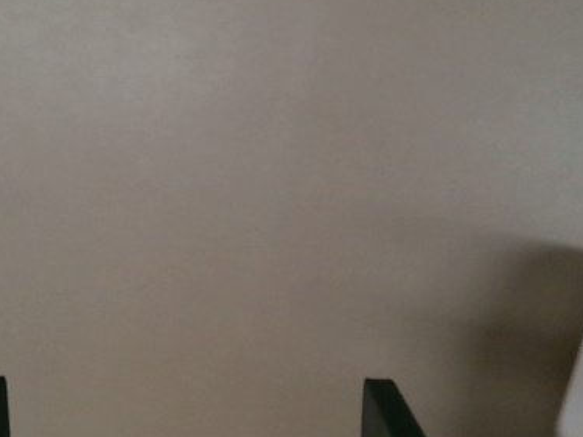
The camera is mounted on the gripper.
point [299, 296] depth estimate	62 cm.
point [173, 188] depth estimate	61 cm.
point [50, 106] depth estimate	60 cm.
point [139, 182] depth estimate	61 cm.
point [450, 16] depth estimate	58 cm.
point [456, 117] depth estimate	59 cm.
